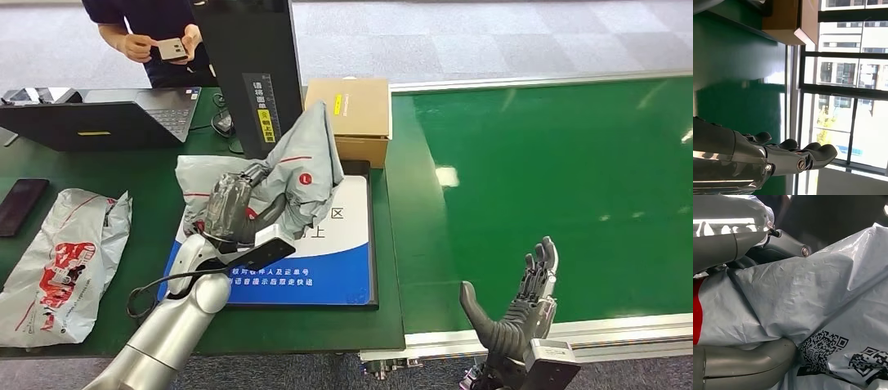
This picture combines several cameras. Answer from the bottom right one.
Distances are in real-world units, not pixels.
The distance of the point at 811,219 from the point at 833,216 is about 4 cm.
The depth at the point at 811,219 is 29 cm.
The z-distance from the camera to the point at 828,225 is 29 cm.
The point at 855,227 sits 28 cm from the camera.
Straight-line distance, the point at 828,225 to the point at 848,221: 3 cm.
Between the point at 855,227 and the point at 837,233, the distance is 3 cm.
